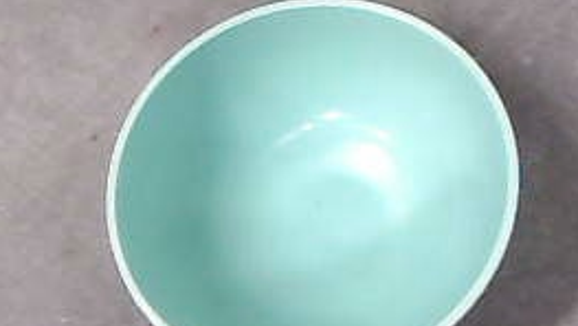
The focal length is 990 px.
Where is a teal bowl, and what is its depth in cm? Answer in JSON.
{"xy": [315, 175], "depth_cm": 34.7}
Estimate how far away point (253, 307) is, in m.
0.330
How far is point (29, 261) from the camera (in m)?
0.371
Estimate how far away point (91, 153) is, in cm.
38.0
